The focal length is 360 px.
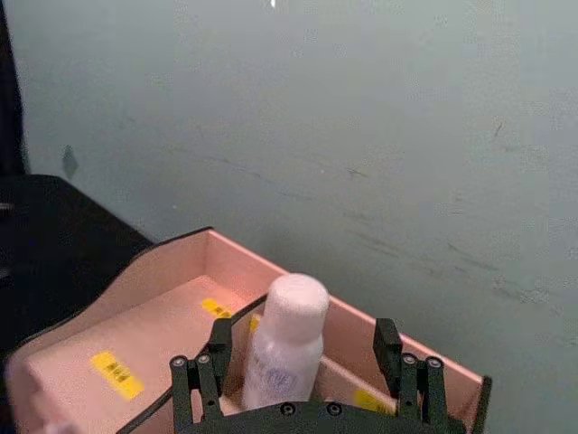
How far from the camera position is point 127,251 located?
0.55 m

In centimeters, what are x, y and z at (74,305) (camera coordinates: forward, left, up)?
(42.8, 25.8, -10.7)

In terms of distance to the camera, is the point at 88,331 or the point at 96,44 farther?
the point at 96,44

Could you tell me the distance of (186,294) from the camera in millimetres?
353

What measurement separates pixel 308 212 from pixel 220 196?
138 millimetres

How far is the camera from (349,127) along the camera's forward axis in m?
0.34

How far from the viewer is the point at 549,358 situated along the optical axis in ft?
0.93

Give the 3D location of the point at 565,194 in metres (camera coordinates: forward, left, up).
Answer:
(0.252, -0.200, 0.016)

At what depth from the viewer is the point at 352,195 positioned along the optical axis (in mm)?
355

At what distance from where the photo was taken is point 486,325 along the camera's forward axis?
0.31m

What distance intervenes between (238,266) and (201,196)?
0.588ft

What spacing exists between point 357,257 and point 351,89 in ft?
0.54

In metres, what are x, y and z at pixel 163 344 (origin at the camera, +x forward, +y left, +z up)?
(0.290, 0.101, -0.104)

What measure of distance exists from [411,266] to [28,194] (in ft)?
2.27

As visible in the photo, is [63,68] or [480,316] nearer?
[480,316]

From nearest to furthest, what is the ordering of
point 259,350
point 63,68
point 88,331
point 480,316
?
point 259,350, point 88,331, point 480,316, point 63,68

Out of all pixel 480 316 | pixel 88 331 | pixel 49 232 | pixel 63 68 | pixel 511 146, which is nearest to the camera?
pixel 511 146

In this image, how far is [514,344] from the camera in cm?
29.7

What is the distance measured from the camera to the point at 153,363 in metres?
0.27

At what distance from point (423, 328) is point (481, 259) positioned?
0.301ft

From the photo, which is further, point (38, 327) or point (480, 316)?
point (38, 327)

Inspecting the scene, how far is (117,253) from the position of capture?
21.38 inches

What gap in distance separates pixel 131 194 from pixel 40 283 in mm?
205
